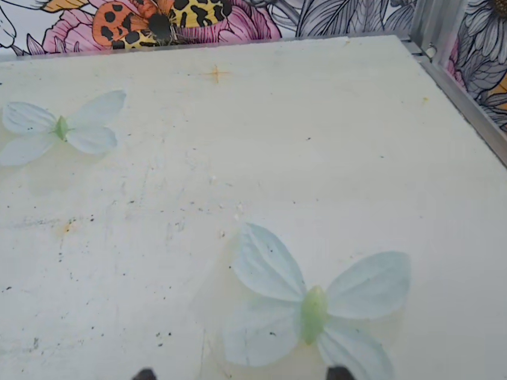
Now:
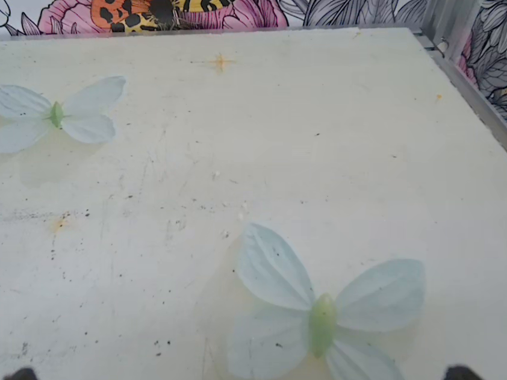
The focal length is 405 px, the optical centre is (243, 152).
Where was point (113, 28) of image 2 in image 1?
[114, 45]
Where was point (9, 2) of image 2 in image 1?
[15, 24]
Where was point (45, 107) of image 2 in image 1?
[51, 121]
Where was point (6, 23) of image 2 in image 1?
[12, 44]
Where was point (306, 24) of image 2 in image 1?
[298, 35]
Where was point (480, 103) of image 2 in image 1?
[468, 105]
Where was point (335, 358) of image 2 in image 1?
[325, 344]
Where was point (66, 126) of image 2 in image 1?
[71, 138]
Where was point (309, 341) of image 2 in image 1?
[301, 329]
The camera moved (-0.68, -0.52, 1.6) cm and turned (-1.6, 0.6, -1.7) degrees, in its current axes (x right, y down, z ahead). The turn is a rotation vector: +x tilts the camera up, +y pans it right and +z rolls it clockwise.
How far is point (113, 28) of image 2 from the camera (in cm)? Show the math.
Same point in image 1: (114, 45)
Lens distortion: small, but non-square pixels can throw off triangulation
Estimated depth: about 43.9 cm
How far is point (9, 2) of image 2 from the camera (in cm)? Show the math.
Same point in image 1: (15, 24)
Lens distortion: small, but non-square pixels can throw off triangulation
Estimated depth: about 40.9 cm
